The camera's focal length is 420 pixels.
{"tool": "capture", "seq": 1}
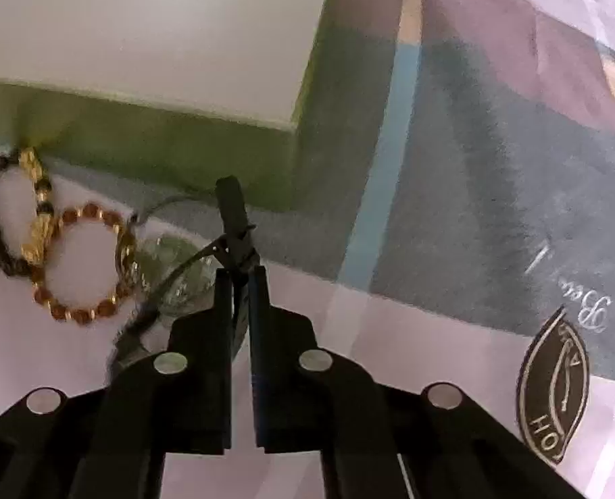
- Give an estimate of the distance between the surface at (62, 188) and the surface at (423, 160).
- Roughly 0.187 m in a straight line.
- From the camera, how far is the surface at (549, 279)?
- Estimated at 0.165 m.
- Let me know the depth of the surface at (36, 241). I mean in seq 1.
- About 0.171 m from the camera.
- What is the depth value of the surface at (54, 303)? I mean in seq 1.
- It's roughly 0.167 m from the lens.
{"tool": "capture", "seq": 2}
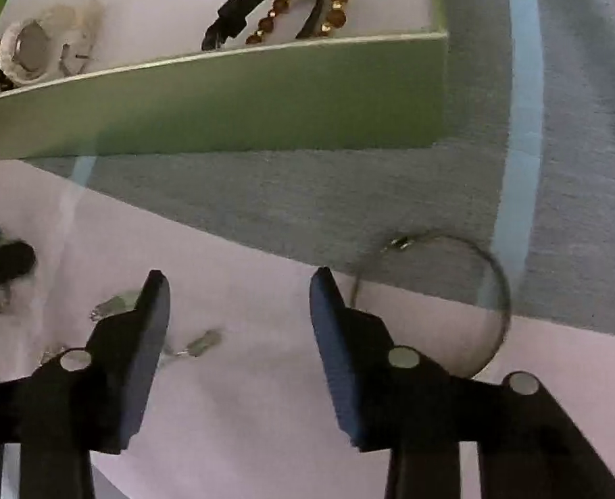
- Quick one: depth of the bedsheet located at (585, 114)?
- Around 0.140 m.
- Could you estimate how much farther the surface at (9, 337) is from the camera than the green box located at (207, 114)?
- By about 0.052 m.
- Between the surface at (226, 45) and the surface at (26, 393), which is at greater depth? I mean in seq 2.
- The surface at (226, 45) is further away.
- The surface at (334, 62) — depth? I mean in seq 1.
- Looks like 0.220 m.
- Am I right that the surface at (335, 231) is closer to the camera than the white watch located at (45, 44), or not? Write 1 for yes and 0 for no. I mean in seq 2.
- 1
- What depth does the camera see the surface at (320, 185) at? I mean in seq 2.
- The surface at (320, 185) sits about 0.164 m away.
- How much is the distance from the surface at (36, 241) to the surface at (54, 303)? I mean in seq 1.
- About 0.032 m.
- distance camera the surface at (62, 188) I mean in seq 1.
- I'd say 0.185 m.
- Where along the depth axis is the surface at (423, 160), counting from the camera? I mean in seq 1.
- It's 0.206 m away.
